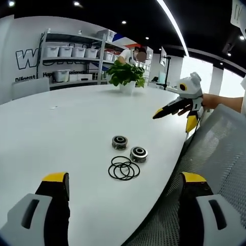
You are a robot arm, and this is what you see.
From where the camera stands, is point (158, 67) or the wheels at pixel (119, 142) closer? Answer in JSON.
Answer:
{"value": "wheels at pixel (119, 142)"}
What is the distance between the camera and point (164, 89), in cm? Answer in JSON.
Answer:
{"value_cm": 213.4}
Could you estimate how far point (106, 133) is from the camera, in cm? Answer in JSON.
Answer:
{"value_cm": 34.3}
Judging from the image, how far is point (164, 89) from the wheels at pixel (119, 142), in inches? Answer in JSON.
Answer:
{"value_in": 86.9}
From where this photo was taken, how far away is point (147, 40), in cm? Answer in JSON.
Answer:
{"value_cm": 391.5}
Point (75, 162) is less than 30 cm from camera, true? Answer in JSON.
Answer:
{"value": true}
